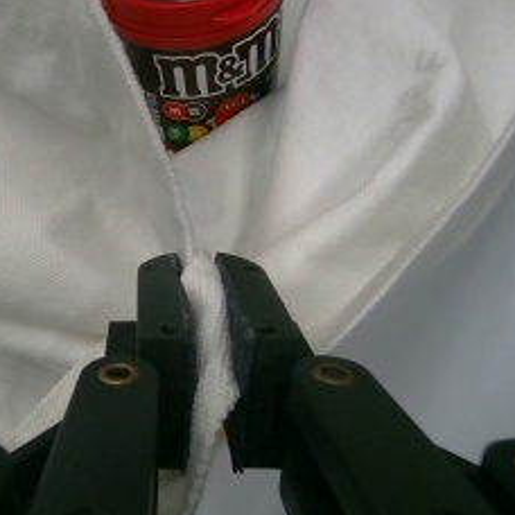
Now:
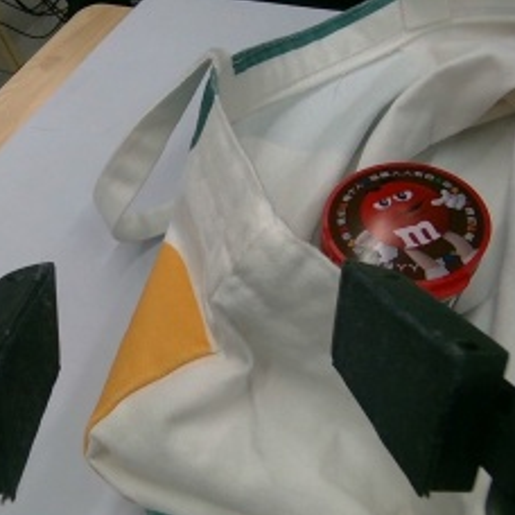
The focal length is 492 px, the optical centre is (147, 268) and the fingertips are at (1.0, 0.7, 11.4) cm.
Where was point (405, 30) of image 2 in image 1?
out of view
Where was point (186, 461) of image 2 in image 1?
out of view
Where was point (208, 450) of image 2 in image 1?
out of view
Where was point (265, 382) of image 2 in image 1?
out of view
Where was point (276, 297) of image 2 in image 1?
out of view
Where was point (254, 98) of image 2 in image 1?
out of view
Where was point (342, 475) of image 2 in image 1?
[89, 246]
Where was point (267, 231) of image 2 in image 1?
out of view
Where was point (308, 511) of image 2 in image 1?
[29, 285]
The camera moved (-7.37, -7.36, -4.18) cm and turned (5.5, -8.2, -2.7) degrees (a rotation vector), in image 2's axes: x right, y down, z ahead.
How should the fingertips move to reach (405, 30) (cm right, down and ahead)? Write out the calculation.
In image 1: out of view, so can't triangulate
Estimated depth ≈ 28.6 cm
Right of the camera ≈ 15.2 cm
Down from the camera ≈ -14.0 cm
From the fingertips = (right, down, depth) - fingertips = (15.2, -14.0, 28.6) - (1.0, 0.7, 11.4) = (14.2, -14.7, 17.2) cm
If I closed now, would that point be between the fingertips? no
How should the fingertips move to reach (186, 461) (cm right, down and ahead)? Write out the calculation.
In image 1: out of view, so can't triangulate
Estimated depth ≈ 19.0 cm
Right of the camera = (x - centre x) * depth / focal length = (186 - 147) * 19.0 / 492 = 1.5 cm
Down from the camera = (y - centre y) * depth / focal length = (461 - 268) * 19.0 / 492 = 7.5 cm
From the fingertips = (right, down, depth) - fingertips = (1.5, 7.5, 19.0) - (1.0, 0.7, 11.4) = (0.5, 6.8, 7.6) cm
If I closed now, would that point be between the fingertips? no
